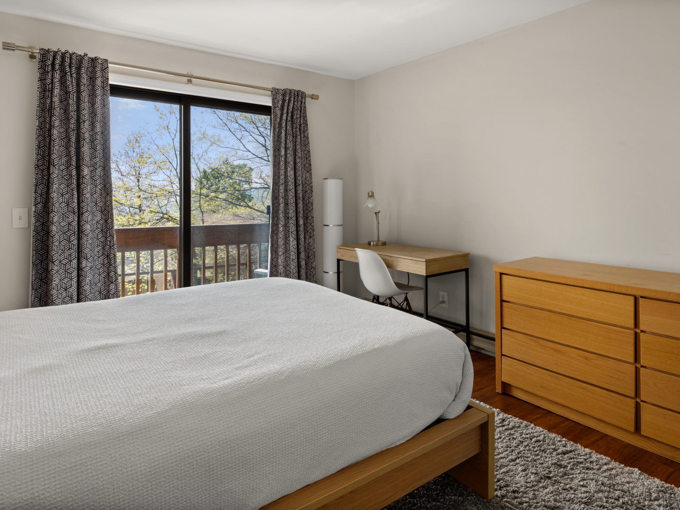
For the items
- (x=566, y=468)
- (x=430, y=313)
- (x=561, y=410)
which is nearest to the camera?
(x=566, y=468)

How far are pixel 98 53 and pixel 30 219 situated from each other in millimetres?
1253

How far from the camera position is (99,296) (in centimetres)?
320

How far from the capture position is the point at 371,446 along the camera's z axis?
4.60ft

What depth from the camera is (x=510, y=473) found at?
1.91m

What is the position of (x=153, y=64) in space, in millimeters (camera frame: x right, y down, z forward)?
(-1414, -1446, 3417)

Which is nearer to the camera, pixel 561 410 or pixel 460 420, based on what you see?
pixel 460 420

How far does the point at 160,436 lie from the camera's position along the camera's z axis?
1.09 meters

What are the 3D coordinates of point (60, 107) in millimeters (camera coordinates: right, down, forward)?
(-1852, -981, 3000)

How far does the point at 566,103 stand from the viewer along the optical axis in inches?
113

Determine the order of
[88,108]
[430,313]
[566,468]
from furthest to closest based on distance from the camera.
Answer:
[430,313], [88,108], [566,468]

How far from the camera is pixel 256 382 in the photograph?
1.29m

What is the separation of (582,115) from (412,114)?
1.51 metres

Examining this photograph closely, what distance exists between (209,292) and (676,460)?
2.36m

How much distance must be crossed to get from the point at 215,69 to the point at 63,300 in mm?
2119

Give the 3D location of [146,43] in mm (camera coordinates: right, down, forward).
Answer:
(-1448, -1586, 3381)

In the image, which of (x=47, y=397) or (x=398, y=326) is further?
(x=398, y=326)

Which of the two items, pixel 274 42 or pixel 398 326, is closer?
pixel 398 326

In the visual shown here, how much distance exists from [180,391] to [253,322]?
652mm

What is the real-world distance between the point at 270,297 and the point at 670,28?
2.55 metres

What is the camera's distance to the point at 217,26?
10.3 ft

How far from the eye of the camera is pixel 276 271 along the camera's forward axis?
4.04 metres

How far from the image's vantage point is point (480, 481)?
1764 mm
